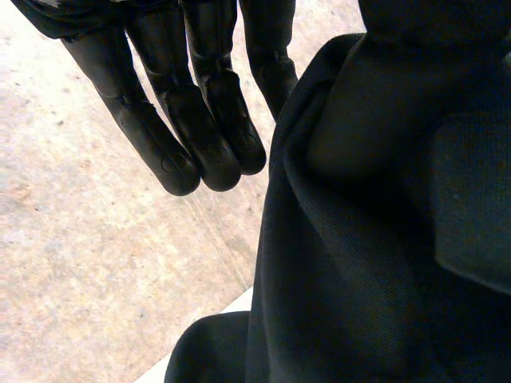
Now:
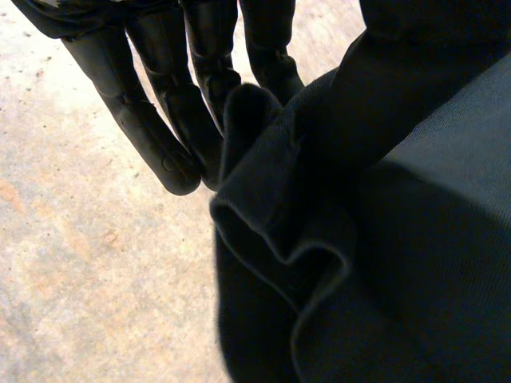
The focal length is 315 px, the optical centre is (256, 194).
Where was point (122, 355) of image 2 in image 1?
[28, 327]
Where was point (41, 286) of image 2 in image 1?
out of view
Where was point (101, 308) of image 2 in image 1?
[4, 274]
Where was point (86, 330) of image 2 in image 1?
out of view
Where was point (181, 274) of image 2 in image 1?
[107, 241]
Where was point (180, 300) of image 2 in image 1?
[104, 269]
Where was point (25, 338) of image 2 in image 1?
out of view
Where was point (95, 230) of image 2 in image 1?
[1, 182]
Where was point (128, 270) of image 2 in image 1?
[41, 232]
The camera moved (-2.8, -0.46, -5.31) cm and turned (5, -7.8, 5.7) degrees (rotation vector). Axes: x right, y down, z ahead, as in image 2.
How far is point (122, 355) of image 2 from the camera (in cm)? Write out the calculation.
Match in image 1: (28, 327)
Lens distortion: small
With the camera's turn undone = (28, 327) rotated by (-5, 7.8, -5.7) degrees = (94, 368)
Parallax in x = 94 - 122 = -28 px
Pixels from centre = 94 - 256 = -162 px
Depth = (focal length × move right - pixels from centre × move ahead) / parallax = (315 × (-2.8) - (-162) × (-5.31)) / (-28) = (-882 - 860.22) / (-28) = -1742.22 / (-28) = 62.2 cm
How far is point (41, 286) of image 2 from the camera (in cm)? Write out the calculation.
Match in image 1: out of view, so can't triangulate
Depth by eye ≈ 58.9 cm
